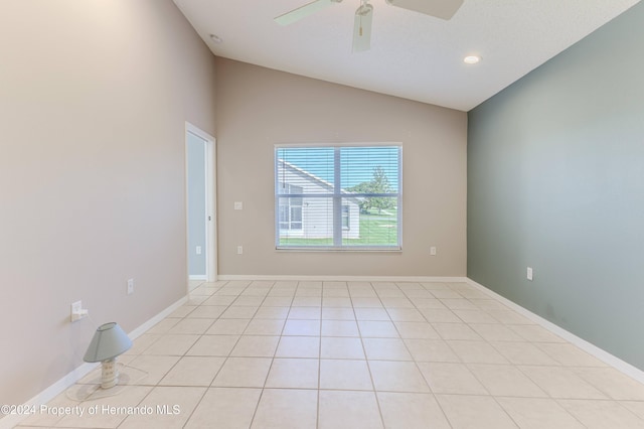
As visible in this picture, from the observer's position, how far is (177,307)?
10.0 ft

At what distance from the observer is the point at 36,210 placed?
1.55m

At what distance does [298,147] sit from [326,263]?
1.73 meters

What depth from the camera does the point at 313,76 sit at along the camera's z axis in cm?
391

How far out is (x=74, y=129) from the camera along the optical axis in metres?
1.79

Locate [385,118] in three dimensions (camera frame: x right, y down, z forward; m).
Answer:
(0.91, -1.37, 3.99)

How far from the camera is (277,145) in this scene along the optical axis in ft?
13.3

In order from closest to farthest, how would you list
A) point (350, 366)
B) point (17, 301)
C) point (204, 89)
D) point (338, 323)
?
1. point (17, 301)
2. point (350, 366)
3. point (338, 323)
4. point (204, 89)

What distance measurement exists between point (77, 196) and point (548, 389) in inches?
126

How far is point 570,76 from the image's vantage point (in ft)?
7.55

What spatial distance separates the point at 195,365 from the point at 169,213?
5.14 feet

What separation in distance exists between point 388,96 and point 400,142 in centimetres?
67

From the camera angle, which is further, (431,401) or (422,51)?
(422,51)

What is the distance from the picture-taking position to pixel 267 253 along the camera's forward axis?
4098 mm

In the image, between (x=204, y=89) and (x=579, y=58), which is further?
(x=204, y=89)

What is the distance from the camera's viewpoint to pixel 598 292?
2076mm

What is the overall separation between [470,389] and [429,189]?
2.77 m

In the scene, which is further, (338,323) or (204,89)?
(204,89)

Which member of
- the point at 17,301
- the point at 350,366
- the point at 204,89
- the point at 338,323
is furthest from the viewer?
the point at 204,89

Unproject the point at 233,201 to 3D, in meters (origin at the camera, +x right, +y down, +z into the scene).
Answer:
(-1.28, -0.18, 4.09)

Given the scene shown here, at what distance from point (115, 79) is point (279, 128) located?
215 centimetres

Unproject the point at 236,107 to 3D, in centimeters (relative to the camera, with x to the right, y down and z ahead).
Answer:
(-122, -154, 404)

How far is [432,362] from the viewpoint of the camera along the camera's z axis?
2.01m
